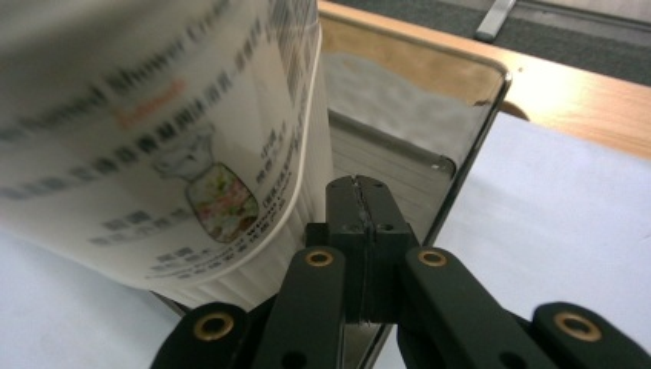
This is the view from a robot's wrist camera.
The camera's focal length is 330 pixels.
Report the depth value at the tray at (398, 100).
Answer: 19.8 centimeters.
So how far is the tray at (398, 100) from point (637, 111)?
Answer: 19.1 centimeters.
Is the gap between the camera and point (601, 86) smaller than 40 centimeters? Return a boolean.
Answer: True
